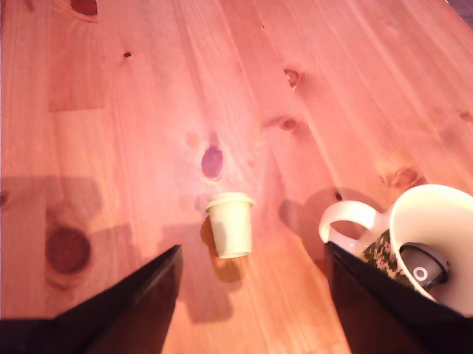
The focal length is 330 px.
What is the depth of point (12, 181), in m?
0.251
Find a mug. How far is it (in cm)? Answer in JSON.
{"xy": [431, 215], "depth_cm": 22.9}
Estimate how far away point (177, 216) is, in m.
0.258
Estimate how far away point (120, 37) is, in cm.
35.1
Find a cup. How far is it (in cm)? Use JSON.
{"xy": [227, 209], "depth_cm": 23.5}
